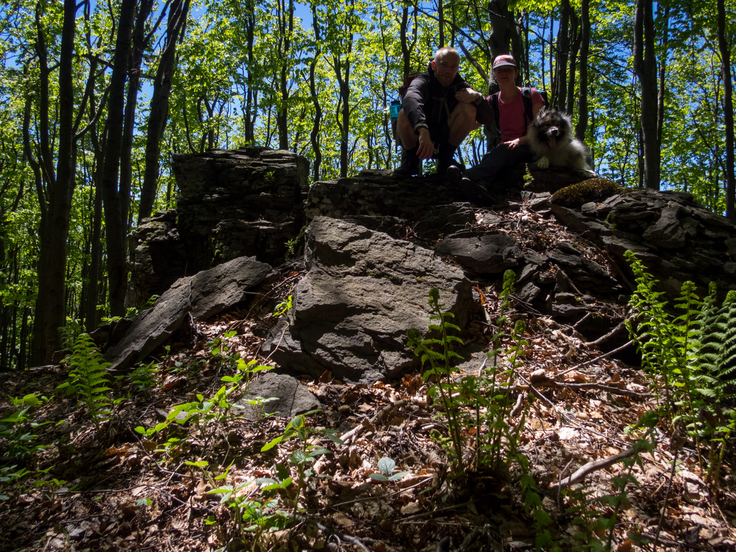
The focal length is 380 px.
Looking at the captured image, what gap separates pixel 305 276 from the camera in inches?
138

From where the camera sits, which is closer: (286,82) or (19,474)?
(19,474)

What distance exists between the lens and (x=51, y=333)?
6.85m

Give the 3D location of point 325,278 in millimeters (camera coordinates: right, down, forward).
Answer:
(-371, 21, 3338)

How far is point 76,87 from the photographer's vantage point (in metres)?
13.2

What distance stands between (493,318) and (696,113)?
16417 millimetres

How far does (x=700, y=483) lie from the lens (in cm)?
181

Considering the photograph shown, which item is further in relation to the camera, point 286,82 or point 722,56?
point 286,82

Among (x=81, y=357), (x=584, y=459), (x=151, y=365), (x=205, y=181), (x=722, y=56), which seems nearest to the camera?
(x=584, y=459)

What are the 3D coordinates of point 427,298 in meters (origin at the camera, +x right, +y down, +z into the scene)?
(0.49, 0.18, 3.13)

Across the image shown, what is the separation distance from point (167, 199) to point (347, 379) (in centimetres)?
2242

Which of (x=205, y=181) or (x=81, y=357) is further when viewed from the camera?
(x=205, y=181)

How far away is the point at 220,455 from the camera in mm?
2177

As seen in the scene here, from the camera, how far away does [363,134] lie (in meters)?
19.3

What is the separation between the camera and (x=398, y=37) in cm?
1712

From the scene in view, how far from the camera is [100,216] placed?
43.1ft

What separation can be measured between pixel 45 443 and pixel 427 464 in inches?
101

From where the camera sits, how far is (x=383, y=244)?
12.2 ft

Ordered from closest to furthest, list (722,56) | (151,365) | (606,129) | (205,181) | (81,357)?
(81,357) < (151,365) < (205,181) < (722,56) < (606,129)

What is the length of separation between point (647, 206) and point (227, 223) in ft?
16.4

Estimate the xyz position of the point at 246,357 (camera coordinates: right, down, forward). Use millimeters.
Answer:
(-1018, 682, 3209)

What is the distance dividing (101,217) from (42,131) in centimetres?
737

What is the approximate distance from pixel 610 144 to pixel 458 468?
847 inches
